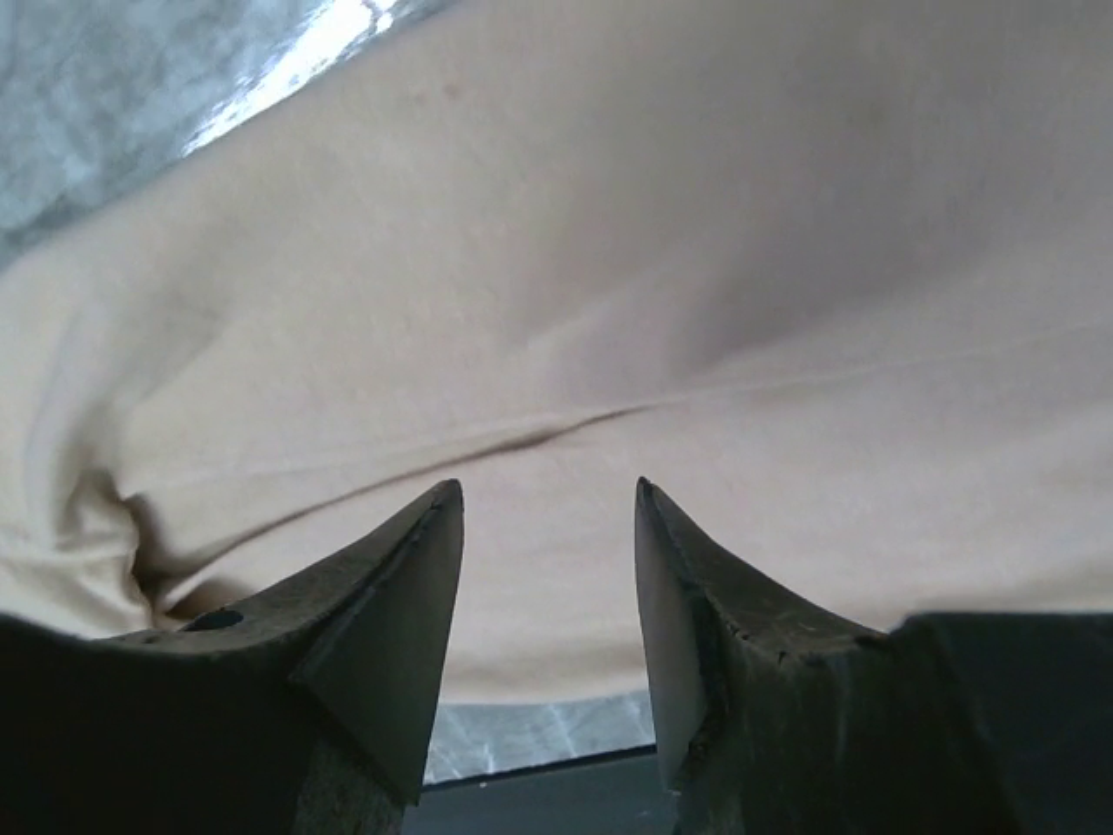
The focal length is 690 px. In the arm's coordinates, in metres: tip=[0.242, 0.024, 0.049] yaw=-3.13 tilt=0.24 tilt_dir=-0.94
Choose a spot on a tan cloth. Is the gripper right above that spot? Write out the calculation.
Tan cloth: pixel (771, 256)
Going straight down, the gripper lands at: (574, 380)
Offset right in the picture ≈ 0.044 m
Offset up in the picture ≈ 0.038 m
Picture right, in the arm's axes = (cos(yaw), sin(yaw)) = (cos(-3.13), sin(-3.13)) = (-1.000, -0.012)
Picture up, in the arm's axes = (-sin(yaw), cos(yaw)) = (0.012, -1.000)
Move = offset right × picture right + offset up × picture up = 0.044 × (-1.000, -0.012) + 0.038 × (0.012, -1.000) = (-0.044, -0.039) m
Goal = tip + move = (0.242, 0.024) + (-0.044, -0.039) = (0.198, -0.015) m
Length of the move = √((-0.044)² + (-0.039)²) = 0.059 m
Lined up (within 0.02 m)? 0.059 ≥ 0.02, so no
